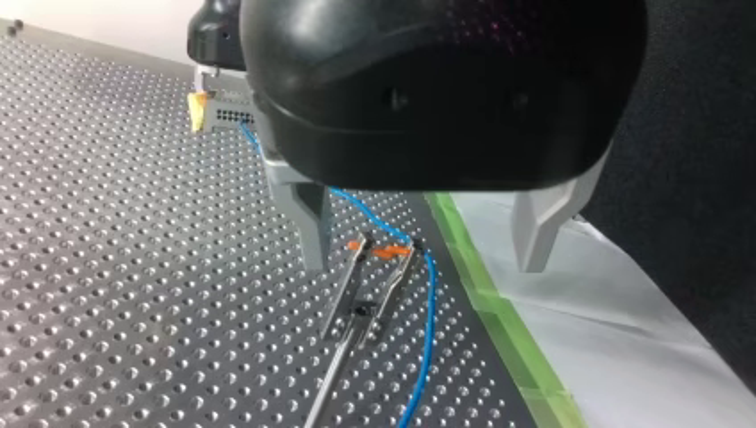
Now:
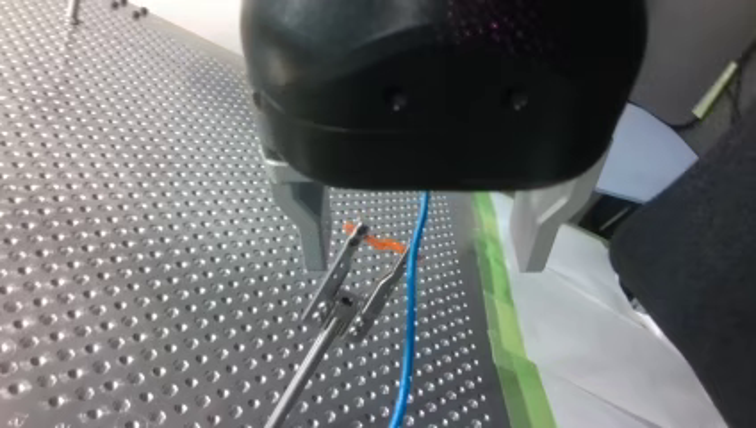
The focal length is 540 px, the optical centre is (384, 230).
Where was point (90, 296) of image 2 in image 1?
[85, 336]
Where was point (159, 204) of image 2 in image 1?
[116, 226]
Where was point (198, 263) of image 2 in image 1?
[176, 274]
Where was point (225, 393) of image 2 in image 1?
[246, 390]
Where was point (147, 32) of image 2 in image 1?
[30, 48]
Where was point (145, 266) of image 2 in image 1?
[127, 292]
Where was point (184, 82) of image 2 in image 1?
[92, 91]
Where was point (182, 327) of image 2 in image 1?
[184, 341]
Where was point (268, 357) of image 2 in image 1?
[273, 347]
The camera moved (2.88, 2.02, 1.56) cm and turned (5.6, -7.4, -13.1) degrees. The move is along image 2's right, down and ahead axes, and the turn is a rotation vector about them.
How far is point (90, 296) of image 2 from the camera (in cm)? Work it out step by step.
In image 1: (85, 336)
Lens distortion: small
With the camera's turn undone = (85, 336) rotated by (-5.6, 7.4, 13.1) degrees = (145, 323)
Parallax in x = 145 - 90 = 55 px
Pixels from centre = 145 - 384 = -239 px
Depth = (focal length * move right - pixels from centre * move ahead) / parallax = (540 * 2.88 - (-239) * 1.56) / 55 = (1555.2 - (-372.84)) / 55 = 1928.04 / 55 = 35.1 cm
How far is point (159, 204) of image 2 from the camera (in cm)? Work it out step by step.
In image 1: (116, 226)
Lens distortion: small
With the camera's turn undone = (116, 226) rotated by (-5.6, 7.4, 13.1) degrees = (199, 227)
Parallax in x = 199 - 159 = 40 px
Pixels from centre = 199 - 384 = -185 px
Depth = (focal length * move right - pixels from centre * move ahead) / parallax = (540 * 2.88 - (-185) * 1.56) / 40 = (1555.2 - (-288.6)) / 40 = 1843.8 / 40 = 46.1 cm
